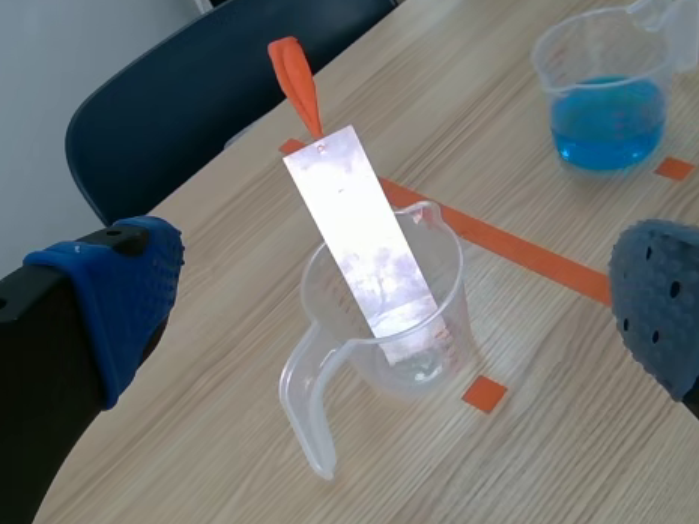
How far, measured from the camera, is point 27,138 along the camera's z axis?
1174mm

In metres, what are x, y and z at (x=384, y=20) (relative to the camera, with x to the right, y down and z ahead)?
(0.041, -0.287, 0.695)

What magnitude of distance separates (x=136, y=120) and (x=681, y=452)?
60.1cm

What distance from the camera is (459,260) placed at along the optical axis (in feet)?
1.039

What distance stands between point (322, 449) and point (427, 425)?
68 millimetres

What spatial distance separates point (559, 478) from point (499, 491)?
0.105ft

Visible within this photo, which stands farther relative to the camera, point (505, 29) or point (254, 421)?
point (505, 29)

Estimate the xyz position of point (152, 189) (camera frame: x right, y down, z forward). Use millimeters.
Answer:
(-224, -82, 667)

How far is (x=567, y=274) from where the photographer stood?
39.1cm

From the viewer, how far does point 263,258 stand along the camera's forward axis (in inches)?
19.53

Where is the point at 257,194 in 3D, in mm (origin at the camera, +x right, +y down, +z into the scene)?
(-86, -64, 554)

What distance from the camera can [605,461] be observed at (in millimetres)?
310

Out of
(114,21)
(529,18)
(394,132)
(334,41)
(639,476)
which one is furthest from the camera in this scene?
(114,21)

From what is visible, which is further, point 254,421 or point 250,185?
point 250,185

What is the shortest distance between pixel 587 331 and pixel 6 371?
343mm

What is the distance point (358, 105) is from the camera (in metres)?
0.597

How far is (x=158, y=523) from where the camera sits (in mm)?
368

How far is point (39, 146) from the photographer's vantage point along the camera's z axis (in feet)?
3.938

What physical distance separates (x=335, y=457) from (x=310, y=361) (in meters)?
0.078

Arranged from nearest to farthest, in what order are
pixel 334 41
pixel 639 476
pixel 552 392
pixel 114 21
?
pixel 639 476, pixel 552 392, pixel 334 41, pixel 114 21

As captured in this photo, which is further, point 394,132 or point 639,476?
point 394,132

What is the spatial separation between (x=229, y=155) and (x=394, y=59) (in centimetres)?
20.5

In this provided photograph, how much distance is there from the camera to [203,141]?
0.696 meters
